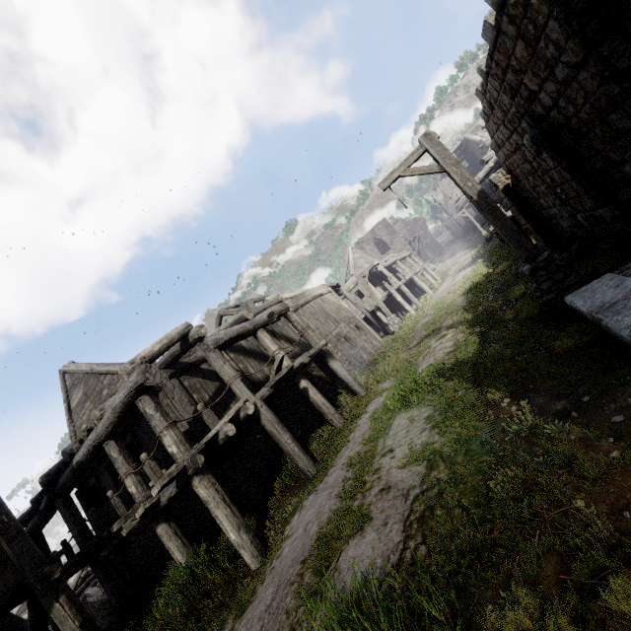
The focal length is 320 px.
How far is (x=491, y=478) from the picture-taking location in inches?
155

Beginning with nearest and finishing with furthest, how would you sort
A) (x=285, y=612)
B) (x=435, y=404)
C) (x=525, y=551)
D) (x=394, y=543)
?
(x=525, y=551)
(x=394, y=543)
(x=285, y=612)
(x=435, y=404)

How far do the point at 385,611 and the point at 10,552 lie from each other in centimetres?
814

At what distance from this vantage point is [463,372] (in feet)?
22.5

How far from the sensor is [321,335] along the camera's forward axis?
58.4 feet

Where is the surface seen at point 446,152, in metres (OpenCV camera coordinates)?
(2.80, -3.50, 6.76)

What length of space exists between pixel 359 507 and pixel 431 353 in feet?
19.8

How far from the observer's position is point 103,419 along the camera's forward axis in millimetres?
8023

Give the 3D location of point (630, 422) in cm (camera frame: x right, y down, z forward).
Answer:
(339, 115, 340)

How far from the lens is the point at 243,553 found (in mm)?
6402

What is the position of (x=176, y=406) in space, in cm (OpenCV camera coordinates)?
(-435, 286, 991)

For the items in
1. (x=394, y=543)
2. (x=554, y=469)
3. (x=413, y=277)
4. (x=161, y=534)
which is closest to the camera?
(x=554, y=469)

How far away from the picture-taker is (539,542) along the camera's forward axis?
114 inches

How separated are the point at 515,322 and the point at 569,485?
5.58 meters

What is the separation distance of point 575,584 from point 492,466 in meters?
1.75

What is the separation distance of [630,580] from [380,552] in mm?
2450

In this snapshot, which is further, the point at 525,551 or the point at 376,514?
the point at 376,514

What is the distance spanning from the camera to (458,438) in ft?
16.0

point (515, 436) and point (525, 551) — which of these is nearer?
point (525, 551)

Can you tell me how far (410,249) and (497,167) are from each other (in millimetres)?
25246

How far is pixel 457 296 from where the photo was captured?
16.0m

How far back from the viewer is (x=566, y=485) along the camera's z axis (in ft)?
10.8

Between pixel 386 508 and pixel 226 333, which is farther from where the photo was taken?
pixel 226 333
